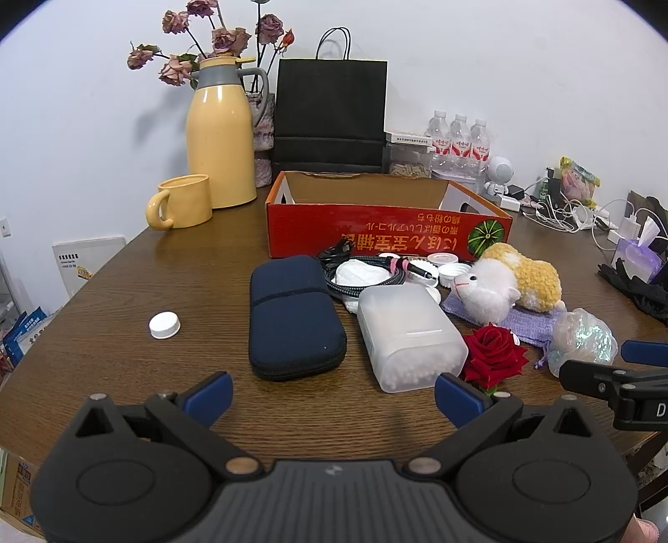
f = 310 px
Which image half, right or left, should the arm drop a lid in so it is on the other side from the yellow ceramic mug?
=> Right.
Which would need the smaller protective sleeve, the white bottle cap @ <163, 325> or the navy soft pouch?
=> The white bottle cap.
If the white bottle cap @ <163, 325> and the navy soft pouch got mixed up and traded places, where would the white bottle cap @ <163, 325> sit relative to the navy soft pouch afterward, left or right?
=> Right.
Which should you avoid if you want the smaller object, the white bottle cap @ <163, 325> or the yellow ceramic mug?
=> The yellow ceramic mug.
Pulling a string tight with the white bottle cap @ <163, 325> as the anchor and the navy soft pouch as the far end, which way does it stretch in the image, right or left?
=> Right.
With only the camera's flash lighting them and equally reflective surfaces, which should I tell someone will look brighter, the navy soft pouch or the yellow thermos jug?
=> The navy soft pouch.
